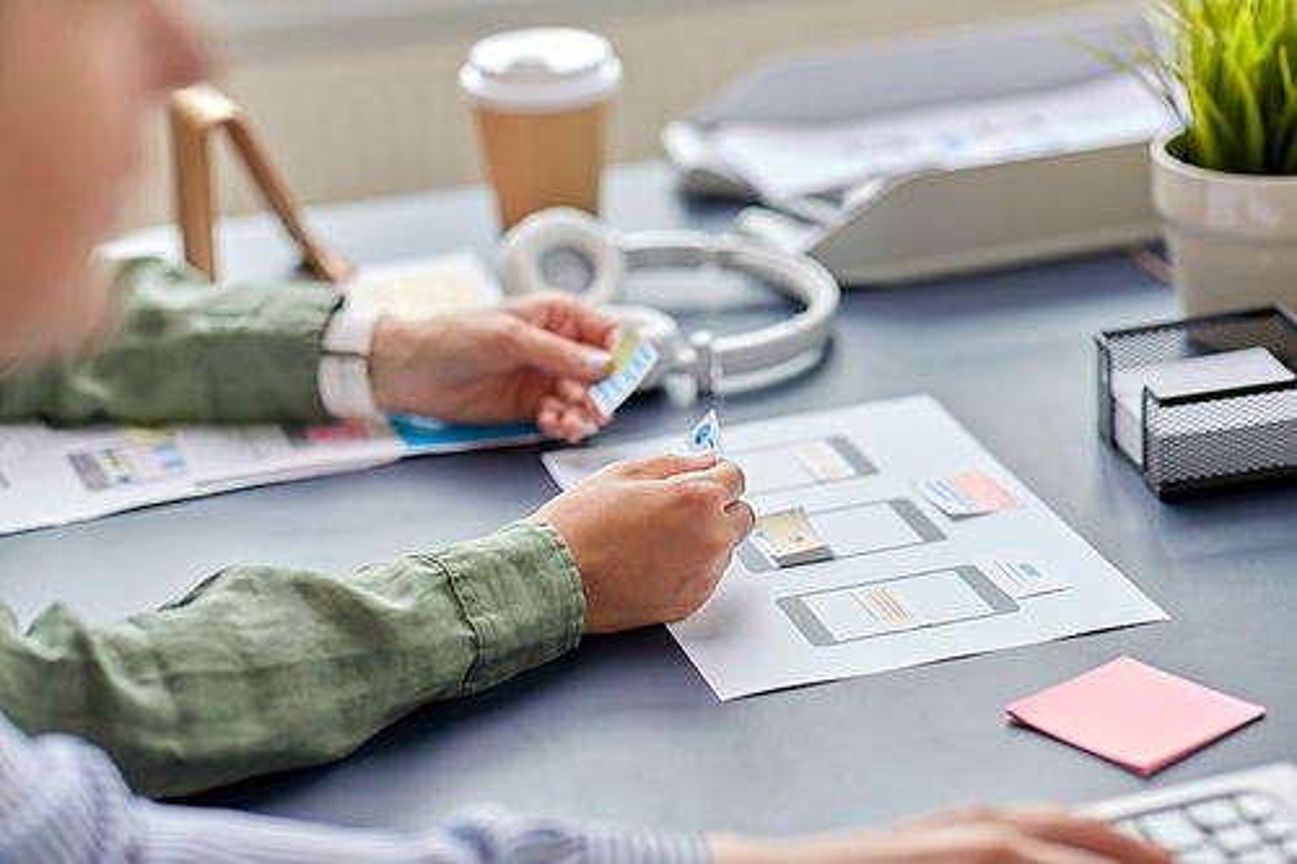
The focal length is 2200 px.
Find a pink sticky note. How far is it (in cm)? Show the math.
Pixel: (1134, 714)
Opposite edges: (1010, 709), (1261, 714)
Size in the image = sqrt((1261 - 1010)^2 + (714 - 709)^2) = 251 px
Actual size: about 10.1 cm
Distance from the camera = focal length * actual size / size in the image = 2200 * 10.1 / 251 = 88.5 cm
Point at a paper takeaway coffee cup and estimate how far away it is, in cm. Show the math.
Pixel: (543, 115)
Opposite edges: (540, 29), (543, 208)
Size in the image = sqrt((543 - 540)^2 + (208 - 29)^2) = 179 px
Actual size: about 10.3 cm
Distance from the camera = focal length * actual size / size in the image = 2200 * 10.3 / 179 = 126.6 cm
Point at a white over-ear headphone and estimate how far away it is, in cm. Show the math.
Pixel: (704, 354)
Opposite edges: (501, 240), (828, 338)
Size in the image = sqrt((828 - 501)^2 + (338 - 240)^2) = 341 px
Actual size: about 18.8 cm
Distance from the camera = focal length * actual size / size in the image = 2200 * 18.8 / 341 = 121.3 cm
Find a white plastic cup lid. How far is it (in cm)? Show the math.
Pixel: (540, 71)
Opposite edges: (460, 73), (621, 66)
Size in the image = sqrt((621 - 460)^2 + (73 - 66)^2) = 161 px
Actual size: about 9.2 cm
Distance from the camera = focal length * actual size / size in the image = 2200 * 9.2 / 161 = 125.7 cm
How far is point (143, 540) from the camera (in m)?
1.021
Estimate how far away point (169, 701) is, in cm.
87.8
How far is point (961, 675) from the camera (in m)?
0.910
